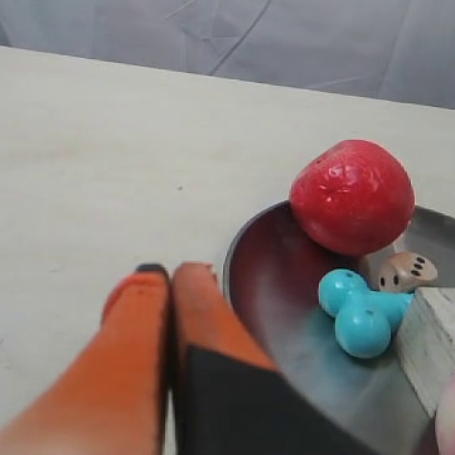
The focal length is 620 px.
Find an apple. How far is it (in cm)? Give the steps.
Pixel: (352, 201)
Edges: (308, 234), (400, 165)
Size in the image = √((400 - 308)² + (234 - 165)²) = 115 px
True size ≈ 7.8 cm
Distance from the camera = focal length × true size / size in the image = 620 × 7.8 / 115 = 42.1 cm
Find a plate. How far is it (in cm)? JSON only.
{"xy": [276, 265], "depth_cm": 42.8}
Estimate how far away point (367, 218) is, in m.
0.41
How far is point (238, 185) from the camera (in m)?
0.52
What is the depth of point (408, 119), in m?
0.70
